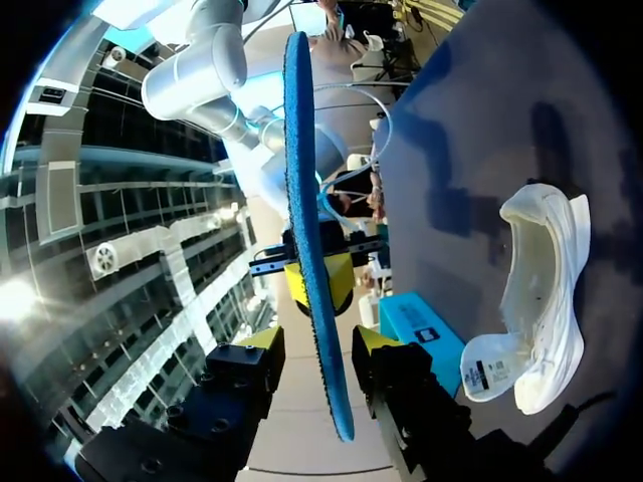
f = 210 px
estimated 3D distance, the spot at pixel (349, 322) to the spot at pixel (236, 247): 5299 mm
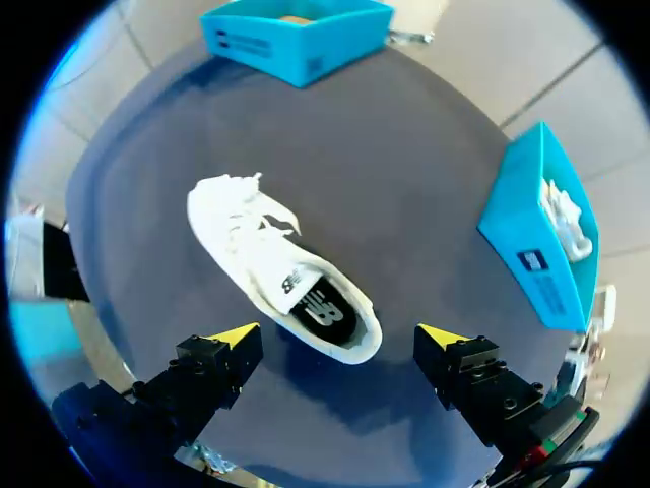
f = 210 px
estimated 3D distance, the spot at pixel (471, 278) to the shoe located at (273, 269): 309 mm
